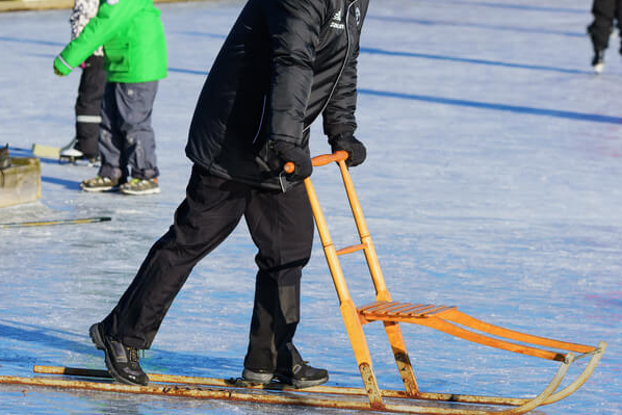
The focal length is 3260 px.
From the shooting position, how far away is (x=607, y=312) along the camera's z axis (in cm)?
1343

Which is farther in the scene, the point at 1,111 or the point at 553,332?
the point at 1,111

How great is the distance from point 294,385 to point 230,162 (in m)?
0.94

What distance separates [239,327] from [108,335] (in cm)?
186

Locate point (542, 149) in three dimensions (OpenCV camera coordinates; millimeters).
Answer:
(1567, -394, 22084)

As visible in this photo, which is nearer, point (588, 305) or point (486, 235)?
point (588, 305)

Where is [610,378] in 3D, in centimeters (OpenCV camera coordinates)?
(105, 60, 1151)

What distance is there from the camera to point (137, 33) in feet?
56.9

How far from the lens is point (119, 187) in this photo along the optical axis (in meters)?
18.4

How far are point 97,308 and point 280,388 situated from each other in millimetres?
2236

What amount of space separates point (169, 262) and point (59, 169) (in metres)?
9.34

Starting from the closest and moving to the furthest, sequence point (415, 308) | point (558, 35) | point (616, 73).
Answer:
point (415, 308) → point (616, 73) → point (558, 35)

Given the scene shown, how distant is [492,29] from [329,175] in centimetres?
1941

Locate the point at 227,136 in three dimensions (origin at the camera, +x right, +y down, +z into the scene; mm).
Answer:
(-271, -229, 10569)

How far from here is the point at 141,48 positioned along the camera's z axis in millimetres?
17414

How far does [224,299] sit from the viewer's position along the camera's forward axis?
13.7 metres

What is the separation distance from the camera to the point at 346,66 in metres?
10.9

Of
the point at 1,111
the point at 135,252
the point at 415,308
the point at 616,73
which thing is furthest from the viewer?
the point at 616,73

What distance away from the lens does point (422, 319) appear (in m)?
10.1

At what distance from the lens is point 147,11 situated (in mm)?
17364

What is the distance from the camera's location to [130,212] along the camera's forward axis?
17.4 m

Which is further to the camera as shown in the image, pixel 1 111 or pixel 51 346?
pixel 1 111

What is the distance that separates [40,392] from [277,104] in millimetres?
1522
